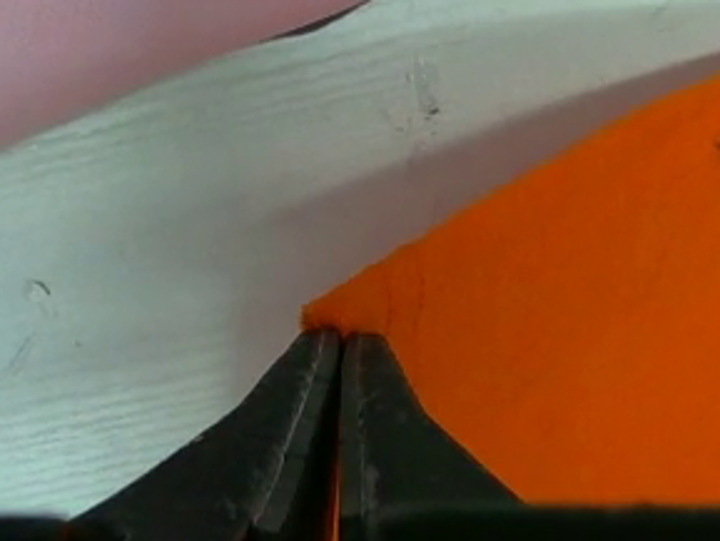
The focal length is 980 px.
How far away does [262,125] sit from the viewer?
217 mm

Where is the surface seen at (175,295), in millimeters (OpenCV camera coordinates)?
(-42, 6, 223)

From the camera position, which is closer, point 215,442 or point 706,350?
point 215,442

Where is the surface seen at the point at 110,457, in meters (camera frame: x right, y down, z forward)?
(-0.058, 0.043, 0.229)

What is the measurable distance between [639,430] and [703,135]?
0.073m

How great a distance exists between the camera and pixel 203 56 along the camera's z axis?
16.9cm

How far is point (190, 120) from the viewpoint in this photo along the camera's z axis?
0.215 m

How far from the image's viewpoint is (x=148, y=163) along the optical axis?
0.706 ft

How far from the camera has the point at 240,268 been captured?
0.224 meters

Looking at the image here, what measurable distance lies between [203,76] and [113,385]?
2.89 inches

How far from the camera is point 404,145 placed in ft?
0.733

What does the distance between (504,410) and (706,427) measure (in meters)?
0.052

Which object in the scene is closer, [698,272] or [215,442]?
[215,442]

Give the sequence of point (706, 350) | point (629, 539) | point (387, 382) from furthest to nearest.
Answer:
1. point (706, 350)
2. point (387, 382)
3. point (629, 539)

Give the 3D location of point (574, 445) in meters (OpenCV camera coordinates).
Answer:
(0.052, 0.042, 0.238)

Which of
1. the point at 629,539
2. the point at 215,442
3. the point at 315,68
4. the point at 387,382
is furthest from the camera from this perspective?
the point at 315,68

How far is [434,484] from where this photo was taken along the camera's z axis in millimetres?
87

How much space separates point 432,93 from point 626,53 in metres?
0.048

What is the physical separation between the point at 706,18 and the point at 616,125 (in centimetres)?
3.4

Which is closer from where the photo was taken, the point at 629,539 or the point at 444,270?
the point at 629,539

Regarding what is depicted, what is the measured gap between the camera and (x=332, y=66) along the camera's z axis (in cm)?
21.7

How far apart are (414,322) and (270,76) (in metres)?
0.066

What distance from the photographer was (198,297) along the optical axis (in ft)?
0.734
